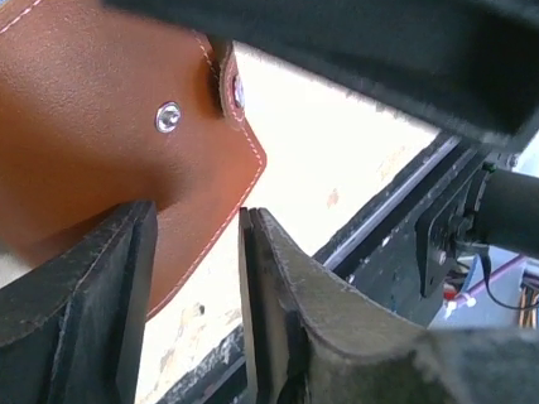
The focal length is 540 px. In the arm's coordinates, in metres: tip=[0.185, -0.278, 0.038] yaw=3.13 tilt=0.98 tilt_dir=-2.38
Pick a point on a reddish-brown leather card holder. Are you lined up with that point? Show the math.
Reddish-brown leather card holder: pixel (63, 104)
Spot straight below the gripper: (164, 205)
Offset right in the picture ≈ -0.029 m
Offset up in the picture ≈ 0.033 m
Picture right, in the arm's axes = (cos(yaw), sin(yaw)) = (cos(3.13), sin(3.13)) = (-1.000, 0.012)
Picture up, in the arm's axes = (-sin(yaw), cos(yaw)) = (-0.012, -1.000)
Move = offset right × picture right + offset up × picture up = -0.029 × (-1.000, 0.012) + 0.033 × (-0.012, -1.000) = (0.029, -0.033) m
Target = tip + move = (0.185, -0.278) + (0.029, -0.033) = (0.214, -0.311) m
Distance to move = √(0.029² + (-0.033)²) = 0.044 m
Lined up (within 0.02 m)? 0.044 ≥ 0.02, so no
